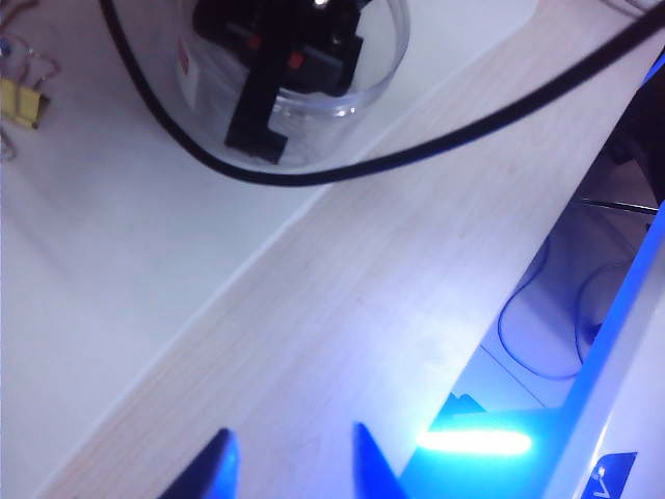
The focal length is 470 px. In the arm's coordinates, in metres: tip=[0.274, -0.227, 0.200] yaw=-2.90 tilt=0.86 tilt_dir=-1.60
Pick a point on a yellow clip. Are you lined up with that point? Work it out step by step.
Yellow clip: pixel (24, 104)
Going straight down, the gripper lands at: (221, 415)
Offset right in the image: about -0.103 m
Offset up in the image: about 0.127 m
Image right, in the arm's axes = (cos(yaw), sin(yaw)) = (cos(-2.90), sin(-2.90)) = (-0.971, -0.239)
Image up, in the arm's axes = (-sin(yaw), cos(yaw)) = (0.239, -0.971)
Move = offset right * image right + offset up * image up = -0.103 * (-0.971, -0.239) + 0.127 * (0.239, -0.971) = (0.130, -0.099) m
New position = tip + move = (0.274, -0.227) + (0.130, -0.099) = (0.404, -0.326) m
Distance to move = sqrt(0.130^2 + (-0.099)^2) = 0.163 m
Lined up (within 0.02 m)? 0.163 >= 0.02, so no
